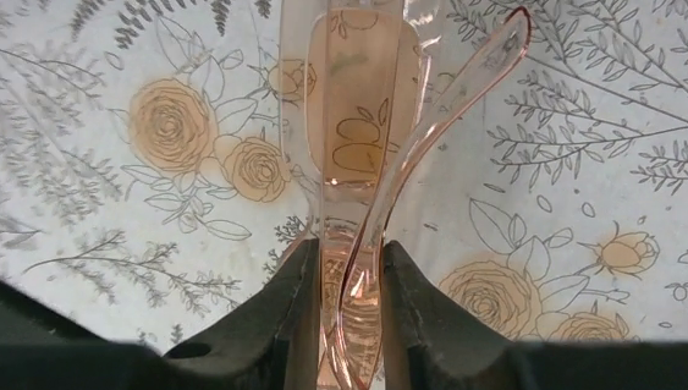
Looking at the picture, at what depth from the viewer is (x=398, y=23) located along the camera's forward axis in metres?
0.127

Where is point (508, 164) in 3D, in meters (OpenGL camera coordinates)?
(0.060, 0.011, -0.192)

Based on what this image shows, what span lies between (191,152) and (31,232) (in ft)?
0.317

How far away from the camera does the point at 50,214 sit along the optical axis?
0.807ft

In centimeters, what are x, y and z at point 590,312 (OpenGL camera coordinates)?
(9.4, -4.5, -19.9)

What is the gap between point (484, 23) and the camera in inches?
7.15

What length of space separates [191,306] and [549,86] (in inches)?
6.93

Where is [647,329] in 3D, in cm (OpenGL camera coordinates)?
(11.4, -5.1, -19.6)

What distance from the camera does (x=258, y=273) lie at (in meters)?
0.228

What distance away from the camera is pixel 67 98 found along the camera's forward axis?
22.8 cm

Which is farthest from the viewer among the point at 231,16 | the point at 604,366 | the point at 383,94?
the point at 231,16

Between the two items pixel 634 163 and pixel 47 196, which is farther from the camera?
pixel 47 196

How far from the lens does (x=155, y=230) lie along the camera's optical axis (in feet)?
0.770

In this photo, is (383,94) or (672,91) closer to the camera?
(383,94)

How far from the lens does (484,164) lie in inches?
7.64

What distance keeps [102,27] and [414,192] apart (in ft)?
0.471

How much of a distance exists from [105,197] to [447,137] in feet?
0.498

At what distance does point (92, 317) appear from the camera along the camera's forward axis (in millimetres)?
256

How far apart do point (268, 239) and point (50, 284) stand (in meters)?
0.117

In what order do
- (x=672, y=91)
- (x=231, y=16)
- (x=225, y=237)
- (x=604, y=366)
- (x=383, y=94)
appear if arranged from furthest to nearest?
1. (x=225, y=237)
2. (x=231, y=16)
3. (x=672, y=91)
4. (x=383, y=94)
5. (x=604, y=366)

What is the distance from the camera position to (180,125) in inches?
8.61

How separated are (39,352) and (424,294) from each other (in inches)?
3.01

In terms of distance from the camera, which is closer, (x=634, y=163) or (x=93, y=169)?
(x=634, y=163)
